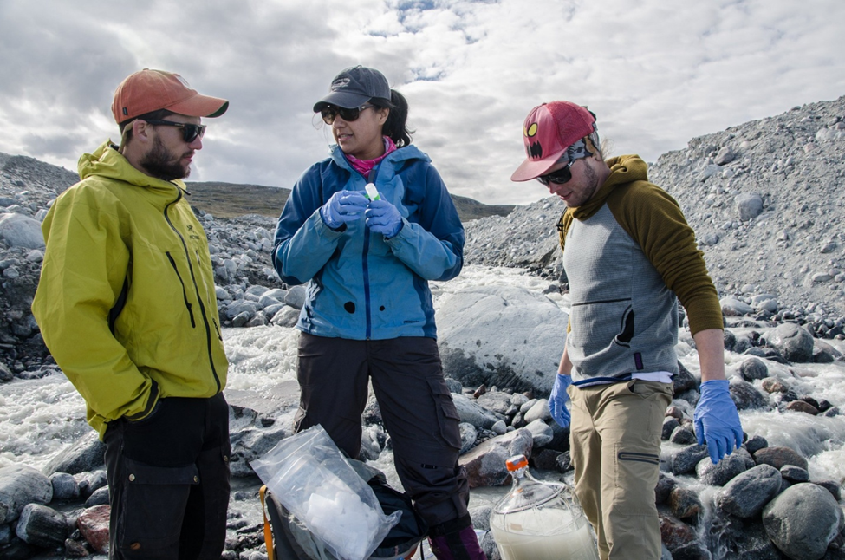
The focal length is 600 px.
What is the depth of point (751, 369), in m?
6.645
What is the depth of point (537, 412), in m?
5.223
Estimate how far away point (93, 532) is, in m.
3.654
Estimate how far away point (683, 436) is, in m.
4.719
